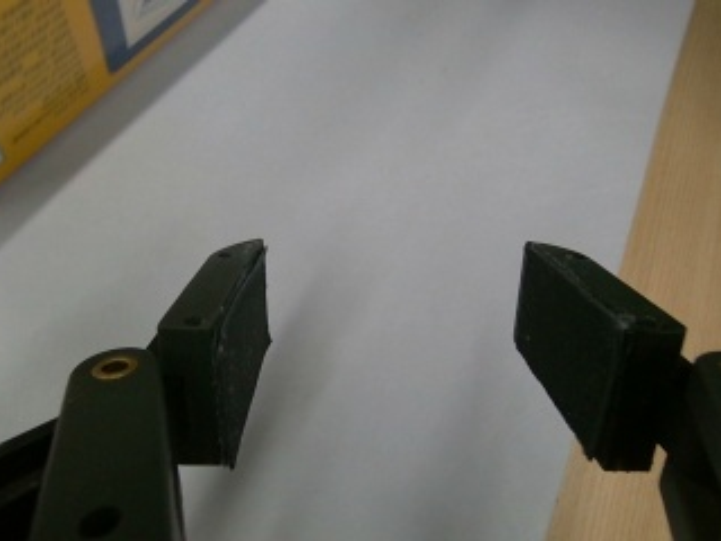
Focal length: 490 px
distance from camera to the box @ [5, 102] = 13.0 centimetres.
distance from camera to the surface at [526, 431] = 15.7 centimetres.
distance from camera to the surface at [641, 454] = 7.9 centimetres.
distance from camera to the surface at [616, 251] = 19.2 centimetres.
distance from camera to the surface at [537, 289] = 9.9 centimetres.
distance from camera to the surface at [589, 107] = 21.8 centimetres.
